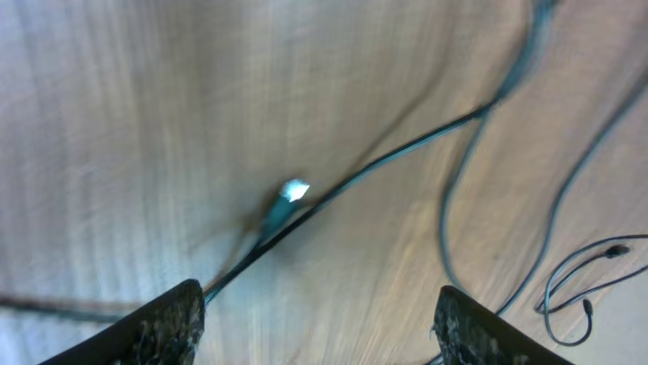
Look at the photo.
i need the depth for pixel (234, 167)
Around 5.3 inches.
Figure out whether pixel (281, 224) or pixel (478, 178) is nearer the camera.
Pixel (281, 224).
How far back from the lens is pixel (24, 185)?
Around 4.3 inches.
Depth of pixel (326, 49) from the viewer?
Around 4.8 inches.
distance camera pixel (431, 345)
Around 12.2 inches.
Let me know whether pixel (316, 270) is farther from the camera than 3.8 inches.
Yep.
